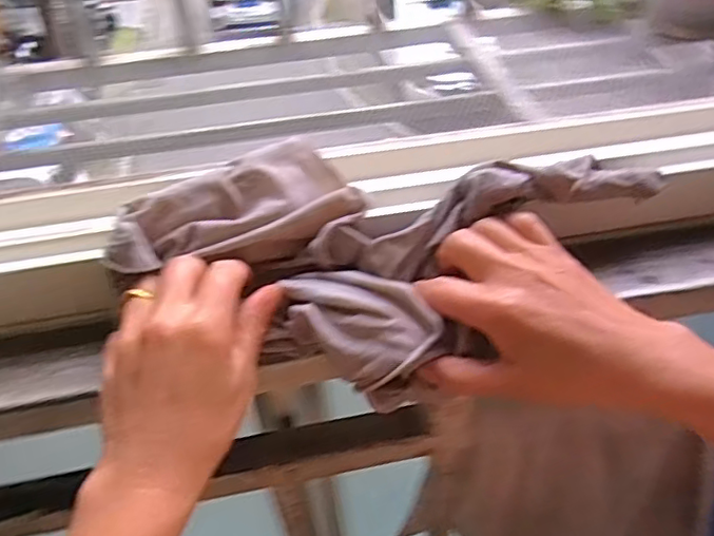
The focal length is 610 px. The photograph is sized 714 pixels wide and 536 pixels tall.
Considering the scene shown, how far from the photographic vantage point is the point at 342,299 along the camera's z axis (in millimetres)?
322

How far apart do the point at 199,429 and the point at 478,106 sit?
459 millimetres

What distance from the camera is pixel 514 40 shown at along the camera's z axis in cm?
81.4

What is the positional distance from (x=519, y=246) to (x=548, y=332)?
0.06 meters

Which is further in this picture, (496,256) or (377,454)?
(377,454)

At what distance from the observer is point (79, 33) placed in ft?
2.29

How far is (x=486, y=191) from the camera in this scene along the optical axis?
33.6 cm

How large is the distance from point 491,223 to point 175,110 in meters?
0.46

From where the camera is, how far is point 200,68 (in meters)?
0.72

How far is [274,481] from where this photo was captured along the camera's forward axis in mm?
440

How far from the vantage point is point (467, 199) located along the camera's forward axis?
1.124 feet

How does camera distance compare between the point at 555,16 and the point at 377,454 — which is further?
the point at 555,16

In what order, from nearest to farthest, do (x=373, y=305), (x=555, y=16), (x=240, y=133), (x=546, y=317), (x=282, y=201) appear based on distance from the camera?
(x=546, y=317) < (x=373, y=305) < (x=282, y=201) < (x=240, y=133) < (x=555, y=16)

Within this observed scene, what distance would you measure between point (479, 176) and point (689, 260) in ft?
0.50

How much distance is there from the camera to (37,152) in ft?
1.99

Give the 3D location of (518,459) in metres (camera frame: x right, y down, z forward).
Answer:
(0.126, 0.148, 0.474)

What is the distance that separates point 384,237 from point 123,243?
140 millimetres

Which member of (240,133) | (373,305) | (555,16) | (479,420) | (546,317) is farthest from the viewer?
(555,16)

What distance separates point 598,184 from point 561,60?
40.3cm

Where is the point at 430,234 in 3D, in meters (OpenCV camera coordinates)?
(0.043, -0.019, 0.350)

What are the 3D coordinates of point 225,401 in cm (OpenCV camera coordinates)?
(-6.2, 6.3, 29.1)

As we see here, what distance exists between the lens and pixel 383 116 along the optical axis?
2.137 feet

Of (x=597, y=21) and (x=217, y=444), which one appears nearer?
(x=217, y=444)
